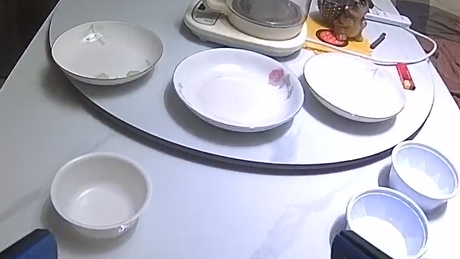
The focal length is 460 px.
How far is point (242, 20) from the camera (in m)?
0.813
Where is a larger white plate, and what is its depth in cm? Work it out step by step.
Pixel: (234, 89)
Edge pixels: (173, 77), (302, 103)
Size in pixels = √((302 − 173)² + (103 − 77)²) = 132 px
Actual size ≈ 20.1 cm
Distance from the camera = focal length × actual size / size in pixels = 460 × 20.1 / 132 = 70.0 cm
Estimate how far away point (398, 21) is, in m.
1.027
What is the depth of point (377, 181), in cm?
65.0
